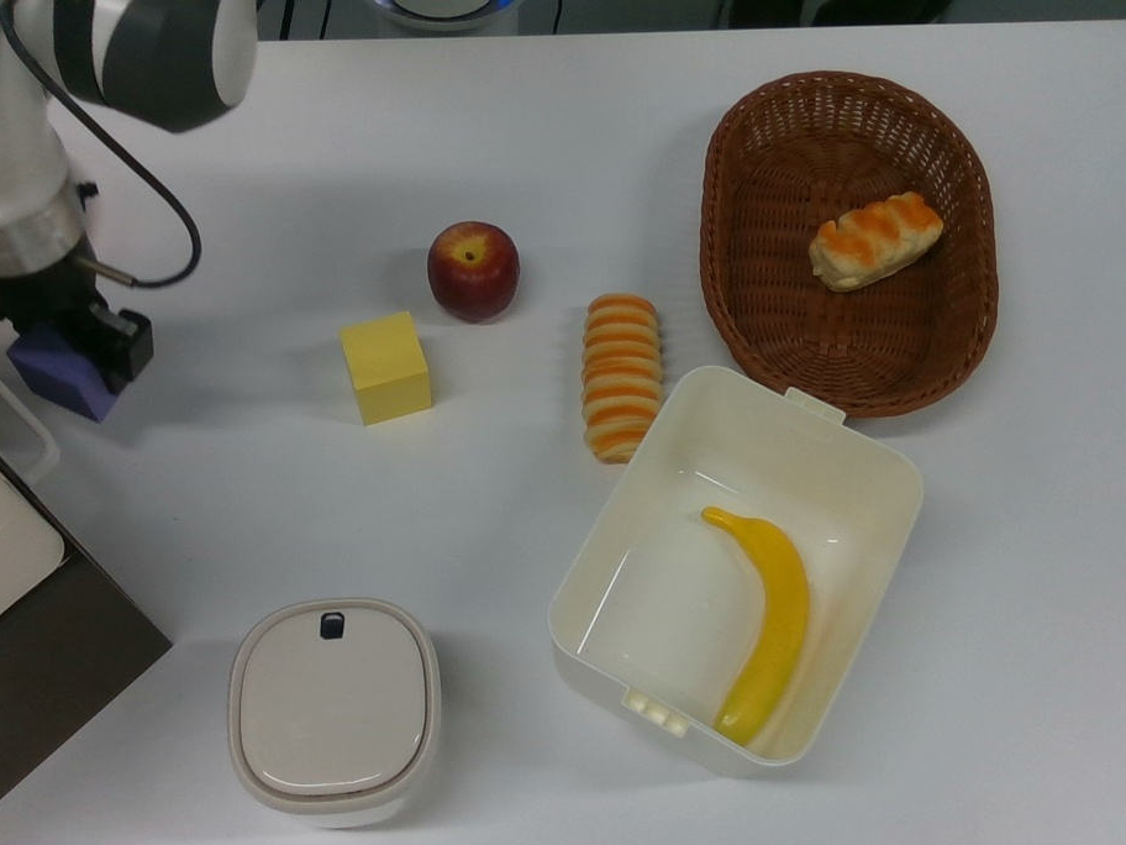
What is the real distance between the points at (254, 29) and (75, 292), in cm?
21.0
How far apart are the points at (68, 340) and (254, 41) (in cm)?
25.8
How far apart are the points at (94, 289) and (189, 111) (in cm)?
17.0
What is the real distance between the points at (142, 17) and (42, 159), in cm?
10.0
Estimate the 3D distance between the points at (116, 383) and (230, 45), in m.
0.311
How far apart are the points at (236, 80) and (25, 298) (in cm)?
20.0
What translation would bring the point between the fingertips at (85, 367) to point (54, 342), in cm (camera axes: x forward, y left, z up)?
0.1, 2.4, 1.9
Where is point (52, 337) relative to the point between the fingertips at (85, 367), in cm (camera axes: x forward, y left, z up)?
-0.7, 2.2, 2.2
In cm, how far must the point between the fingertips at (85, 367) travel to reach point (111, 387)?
3.7
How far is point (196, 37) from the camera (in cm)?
58.6
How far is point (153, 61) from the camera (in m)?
0.585
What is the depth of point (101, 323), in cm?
73.8
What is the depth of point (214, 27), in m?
0.590
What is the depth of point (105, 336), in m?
0.774
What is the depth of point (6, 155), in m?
0.577
